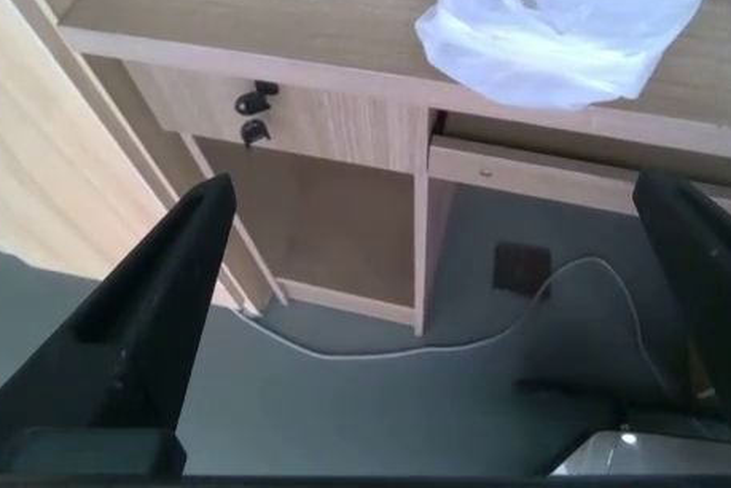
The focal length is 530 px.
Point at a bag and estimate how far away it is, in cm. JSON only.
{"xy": [519, 3], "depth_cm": 29.5}
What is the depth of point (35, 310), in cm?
113.8
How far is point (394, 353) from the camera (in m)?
1.012
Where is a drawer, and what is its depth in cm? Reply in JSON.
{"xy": [360, 129], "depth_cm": 49.0}
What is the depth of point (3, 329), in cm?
112.0
